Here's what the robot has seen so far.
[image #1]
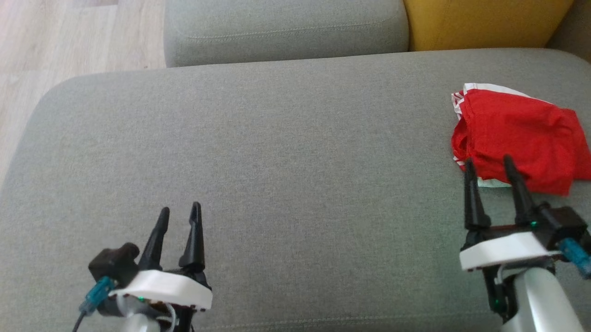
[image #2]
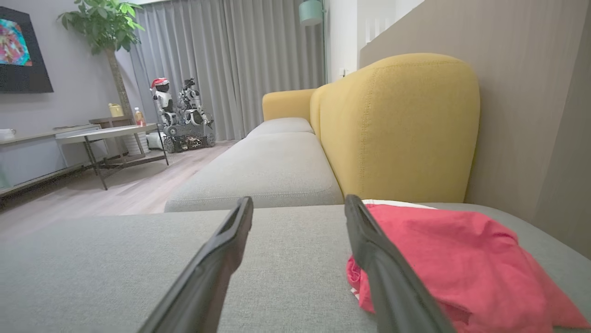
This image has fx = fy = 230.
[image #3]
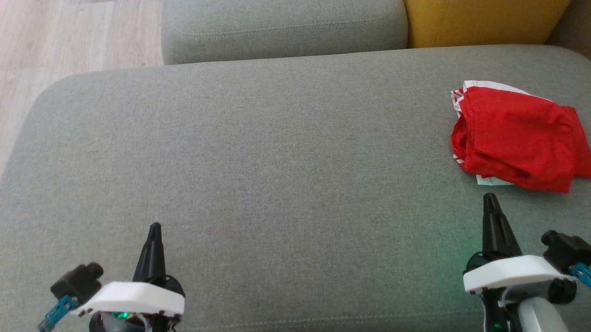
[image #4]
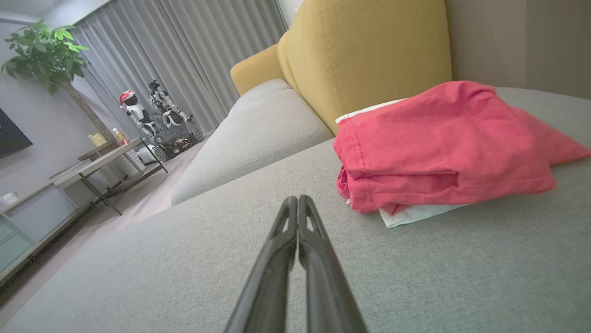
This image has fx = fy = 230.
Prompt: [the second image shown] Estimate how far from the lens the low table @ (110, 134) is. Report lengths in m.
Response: 1.86

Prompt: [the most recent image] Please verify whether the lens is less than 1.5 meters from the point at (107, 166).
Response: no

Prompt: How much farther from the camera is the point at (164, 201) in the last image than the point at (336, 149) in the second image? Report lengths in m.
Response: 0.93

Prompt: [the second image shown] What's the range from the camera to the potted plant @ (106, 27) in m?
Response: 2.55

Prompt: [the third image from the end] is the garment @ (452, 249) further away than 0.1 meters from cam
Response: yes

